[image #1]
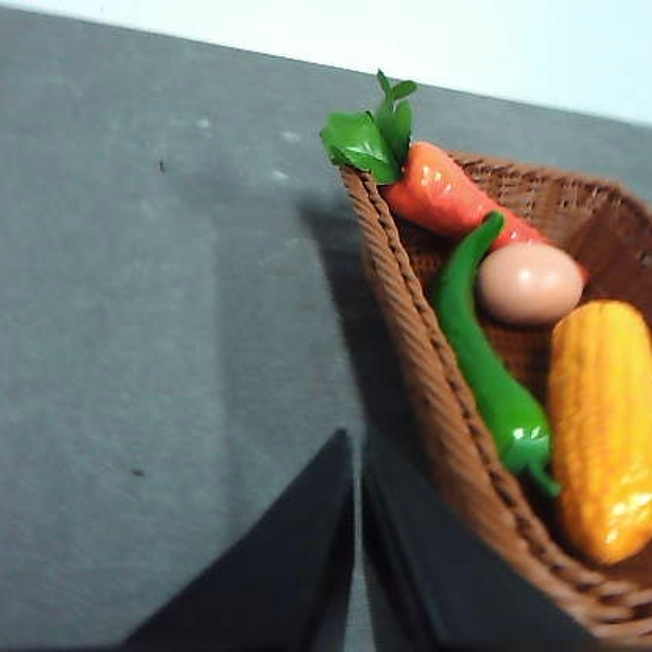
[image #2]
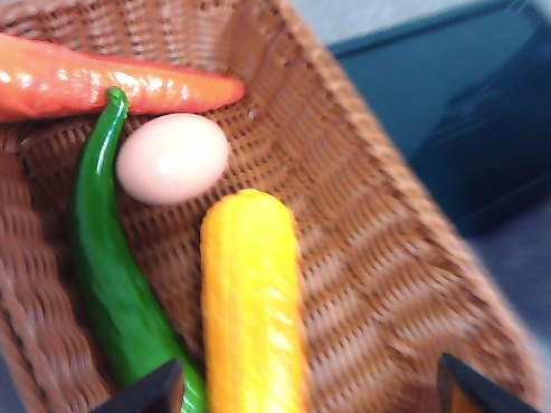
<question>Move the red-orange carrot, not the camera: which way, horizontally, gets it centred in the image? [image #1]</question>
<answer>left</answer>
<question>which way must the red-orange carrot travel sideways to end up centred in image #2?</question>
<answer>right</answer>
